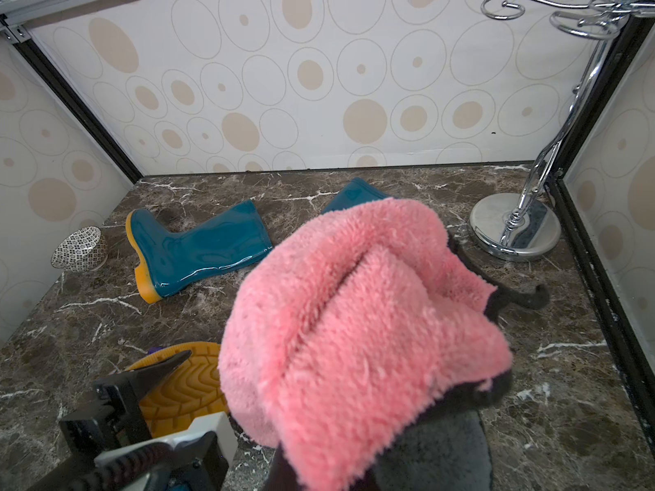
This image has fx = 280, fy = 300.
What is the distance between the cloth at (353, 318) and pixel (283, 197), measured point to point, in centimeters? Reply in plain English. In the real scene, the cloth at (353, 318) and pixel (283, 197) are separated by 65.9 cm, point to point.
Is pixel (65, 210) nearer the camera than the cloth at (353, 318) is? No
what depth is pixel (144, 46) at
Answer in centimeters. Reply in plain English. Looking through the camera, pixel (144, 46) is about 60.7 cm away.
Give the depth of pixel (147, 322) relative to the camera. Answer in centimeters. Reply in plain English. From the lens, pixel (147, 322) is about 54.7 cm away.
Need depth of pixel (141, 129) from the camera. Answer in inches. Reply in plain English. Pixel (141, 129) appears at a camera distance of 30.9 in.
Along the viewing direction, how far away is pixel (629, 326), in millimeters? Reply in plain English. From the viewpoint of this photo, pixel (629, 326) is 442 mm away.
